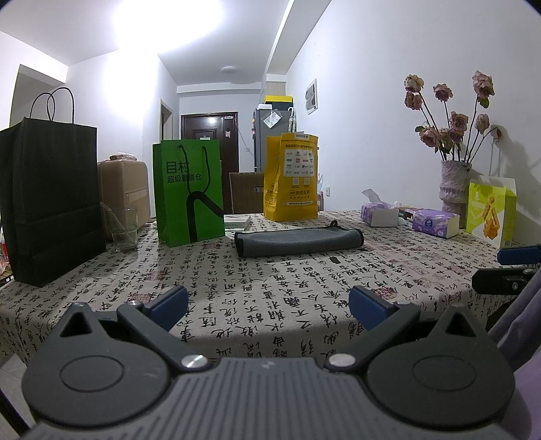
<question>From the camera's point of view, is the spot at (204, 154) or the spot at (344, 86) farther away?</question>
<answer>spot at (344, 86)</answer>
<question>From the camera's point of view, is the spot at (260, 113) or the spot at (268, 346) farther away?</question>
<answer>spot at (260, 113)</answer>
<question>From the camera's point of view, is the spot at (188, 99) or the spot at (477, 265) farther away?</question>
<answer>spot at (188, 99)</answer>
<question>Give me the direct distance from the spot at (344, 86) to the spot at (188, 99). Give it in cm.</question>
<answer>398.4</answer>
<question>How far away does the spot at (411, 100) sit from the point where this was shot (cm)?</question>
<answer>71.8</answer>
